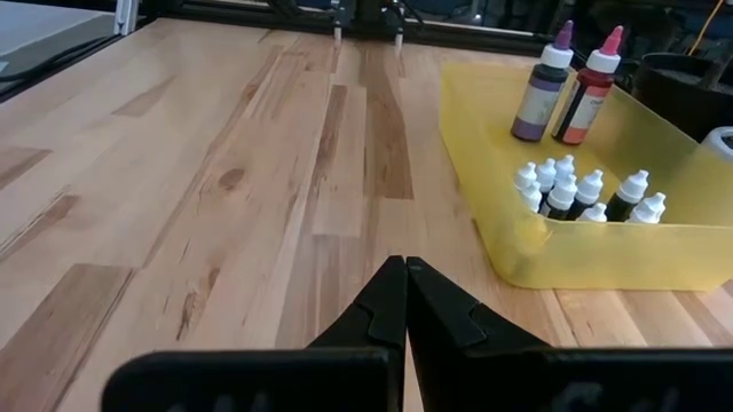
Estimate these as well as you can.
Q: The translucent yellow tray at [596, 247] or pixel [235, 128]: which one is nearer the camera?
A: translucent yellow tray at [596, 247]
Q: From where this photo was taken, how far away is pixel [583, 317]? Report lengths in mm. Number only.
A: 235
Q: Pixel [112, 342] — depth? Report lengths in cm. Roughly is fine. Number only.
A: 19
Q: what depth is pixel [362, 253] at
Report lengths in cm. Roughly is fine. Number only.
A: 26
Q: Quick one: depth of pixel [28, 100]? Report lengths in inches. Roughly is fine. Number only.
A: 15
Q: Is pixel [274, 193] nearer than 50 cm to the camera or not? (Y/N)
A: Y
